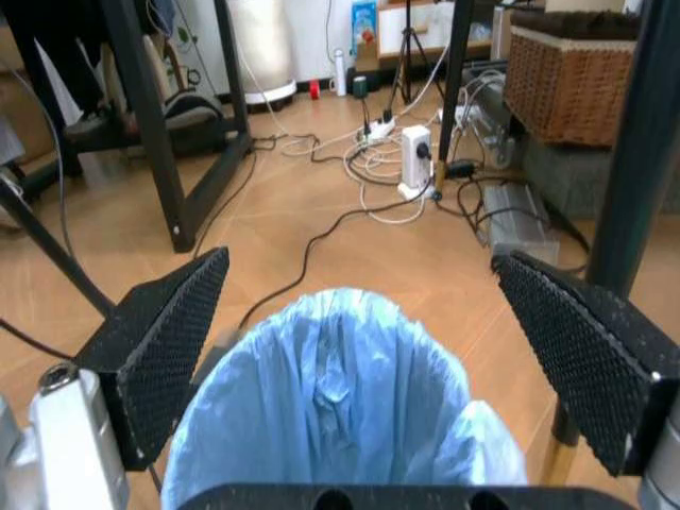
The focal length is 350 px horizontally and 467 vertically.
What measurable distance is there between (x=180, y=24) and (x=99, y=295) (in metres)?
1.88

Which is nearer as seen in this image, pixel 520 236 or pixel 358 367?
pixel 358 367

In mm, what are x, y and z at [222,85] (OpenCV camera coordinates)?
(-853, -936, 2511)

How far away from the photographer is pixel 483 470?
0.713 ft

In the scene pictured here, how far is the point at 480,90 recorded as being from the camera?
1405mm

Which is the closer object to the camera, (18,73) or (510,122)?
(510,122)

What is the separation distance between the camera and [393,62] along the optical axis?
7.081ft

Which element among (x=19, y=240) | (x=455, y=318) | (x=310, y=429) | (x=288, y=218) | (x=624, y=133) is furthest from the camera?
(x=19, y=240)

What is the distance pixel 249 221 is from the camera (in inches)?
43.95

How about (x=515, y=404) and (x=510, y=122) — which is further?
(x=510, y=122)

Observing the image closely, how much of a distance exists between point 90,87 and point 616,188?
2.06 m

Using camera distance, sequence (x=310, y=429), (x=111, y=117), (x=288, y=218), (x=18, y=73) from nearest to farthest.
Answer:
(x=310, y=429)
(x=288, y=218)
(x=111, y=117)
(x=18, y=73)

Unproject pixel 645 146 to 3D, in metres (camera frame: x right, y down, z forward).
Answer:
(0.250, -0.067, 0.279)

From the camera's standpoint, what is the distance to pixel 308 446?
0.39 m

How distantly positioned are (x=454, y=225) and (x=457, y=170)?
0.27m

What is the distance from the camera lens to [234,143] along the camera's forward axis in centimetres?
147.6

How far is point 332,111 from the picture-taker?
2.02 m

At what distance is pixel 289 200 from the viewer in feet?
3.92

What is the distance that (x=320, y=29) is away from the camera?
233.6cm

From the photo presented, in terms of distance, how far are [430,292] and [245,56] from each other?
5.761 feet

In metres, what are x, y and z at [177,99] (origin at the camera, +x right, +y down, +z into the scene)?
(-0.702, -0.510, 1.488)

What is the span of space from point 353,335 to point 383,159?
3.566ft

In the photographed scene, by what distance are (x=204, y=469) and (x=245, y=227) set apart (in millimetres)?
851
